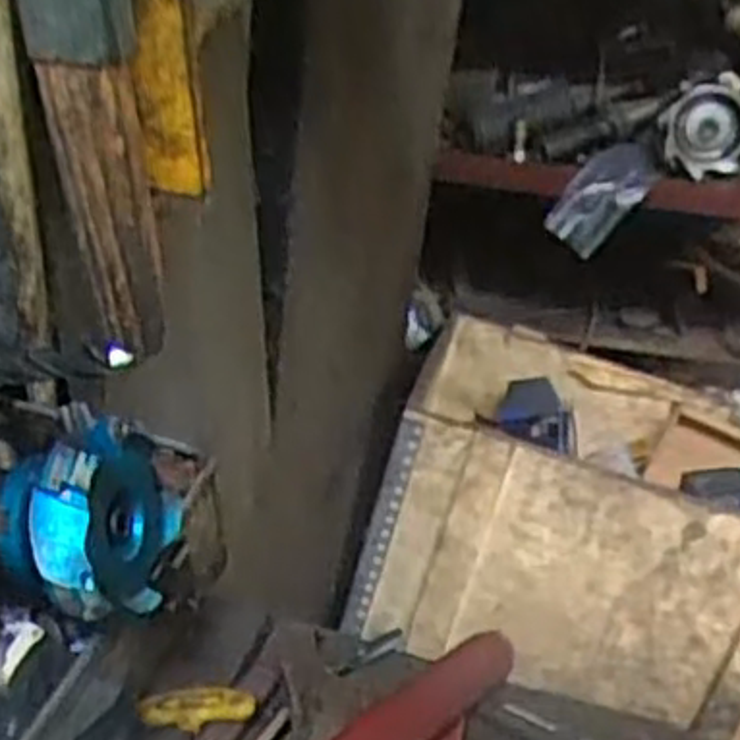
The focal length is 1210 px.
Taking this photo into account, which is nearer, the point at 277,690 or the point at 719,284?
the point at 277,690

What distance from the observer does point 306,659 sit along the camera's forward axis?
1.872 feet

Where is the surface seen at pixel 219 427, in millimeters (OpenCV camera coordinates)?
(-103, 40, 827)

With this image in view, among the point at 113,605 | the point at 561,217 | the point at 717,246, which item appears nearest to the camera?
the point at 113,605

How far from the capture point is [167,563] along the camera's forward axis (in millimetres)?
528

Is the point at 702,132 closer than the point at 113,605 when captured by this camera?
No

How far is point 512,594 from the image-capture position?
49.58 inches

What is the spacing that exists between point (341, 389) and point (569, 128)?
0.461 meters

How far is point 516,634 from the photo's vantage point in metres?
1.274

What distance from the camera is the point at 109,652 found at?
20.30 inches

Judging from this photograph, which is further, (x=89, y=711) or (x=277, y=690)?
(x=277, y=690)

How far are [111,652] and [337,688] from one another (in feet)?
0.357

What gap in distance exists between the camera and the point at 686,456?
140.0 centimetres

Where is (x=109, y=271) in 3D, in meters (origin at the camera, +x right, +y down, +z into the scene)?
(-0.112, -0.042, 0.524)

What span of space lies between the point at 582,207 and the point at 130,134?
88.5cm

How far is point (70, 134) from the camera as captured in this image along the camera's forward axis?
49.5 centimetres

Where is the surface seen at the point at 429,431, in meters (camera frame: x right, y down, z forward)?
(0.061, 0.063, 1.226)

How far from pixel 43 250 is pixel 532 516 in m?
0.767

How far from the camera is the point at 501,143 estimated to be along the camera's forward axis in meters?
1.353

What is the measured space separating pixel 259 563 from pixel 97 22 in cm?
72.4

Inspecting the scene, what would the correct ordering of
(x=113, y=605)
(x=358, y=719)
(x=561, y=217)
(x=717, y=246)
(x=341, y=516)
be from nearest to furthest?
(x=113, y=605)
(x=358, y=719)
(x=341, y=516)
(x=561, y=217)
(x=717, y=246)

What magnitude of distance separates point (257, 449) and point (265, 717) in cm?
34.5

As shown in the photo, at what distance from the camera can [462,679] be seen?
1.820ft
